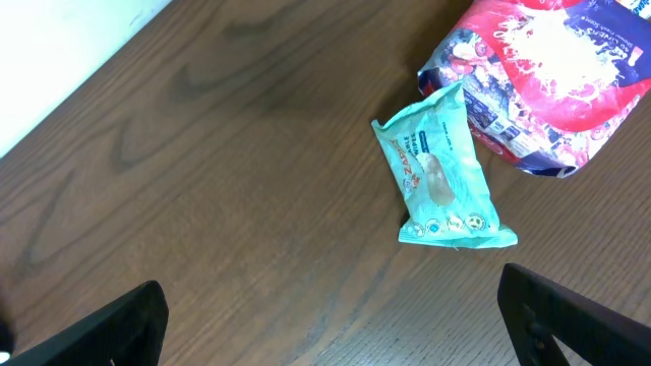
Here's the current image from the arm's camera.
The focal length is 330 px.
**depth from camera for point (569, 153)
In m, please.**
0.224 m

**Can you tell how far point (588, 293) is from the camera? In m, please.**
0.260 m

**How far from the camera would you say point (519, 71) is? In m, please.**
0.228 m

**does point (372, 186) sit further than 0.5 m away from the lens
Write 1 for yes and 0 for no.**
0

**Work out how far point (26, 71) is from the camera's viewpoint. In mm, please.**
288 mm

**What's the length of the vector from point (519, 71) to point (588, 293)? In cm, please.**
18.4 cm

